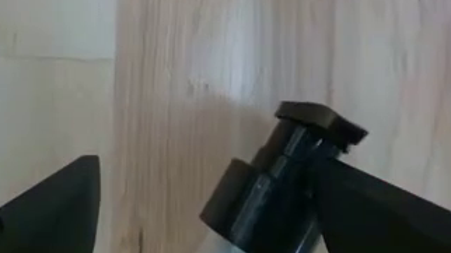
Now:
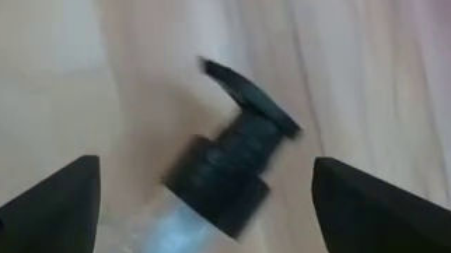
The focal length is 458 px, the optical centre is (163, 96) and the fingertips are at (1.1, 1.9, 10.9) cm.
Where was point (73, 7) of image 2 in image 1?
out of view
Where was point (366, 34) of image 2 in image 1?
[409, 104]
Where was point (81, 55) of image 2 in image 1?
[91, 46]
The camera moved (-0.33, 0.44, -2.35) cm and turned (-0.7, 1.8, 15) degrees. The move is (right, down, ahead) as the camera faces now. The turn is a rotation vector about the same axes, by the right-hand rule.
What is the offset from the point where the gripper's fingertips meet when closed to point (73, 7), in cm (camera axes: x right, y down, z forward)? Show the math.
Same point in image 1: out of view, so can't triangulate
Estimated depth ≈ 18.3 cm
Right of the camera = (x - centre x) * depth / focal length = (73 - 163) * 18.3 / 458 = -3.6 cm
Down from the camera = (y - centre y) * depth / focal length = (7 - 96) * 18.3 / 458 = -3.6 cm
Offset = (right, down, depth) - fingertips = (-3.6, -3.6, 18.3) - (1.1, 1.9, 10.9) = (-4.7, -5.5, 7.4) cm
Between the fingers? no
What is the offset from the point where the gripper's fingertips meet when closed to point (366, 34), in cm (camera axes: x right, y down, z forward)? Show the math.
Same point in image 1: (409, 104)
Lens distortion: small
With the camera's turn undone = (409, 104) rotated by (0.7, -1.8, -15) degrees = (384, 37)
Parallax in x = 384 - 366 = 18 px
Pixels from centre = 384 - 163 = 221 px
Depth = (focal length * move right - pixels from centre * move ahead) / parallax = (458 * (-0.33) - 221 * (-2.35)) / 18 = (-151.14 - (-519.35)) / 18 = 368.21 / 18 = 20.5 cm
Right of the camera = (x - centre x) * depth / focal length = (366 - 163) * 20.5 / 458 = 9.1 cm
Down from the camera = (y - centre y) * depth / focal length = (34 - 96) * 20.5 / 458 = -2.8 cm
Offset = (right, down, depth) - fingertips = (9.1, -2.8, 20.5) - (1.1, 1.9, 10.9) = (8.0, -4.7, 9.6) cm
Between the fingers? no
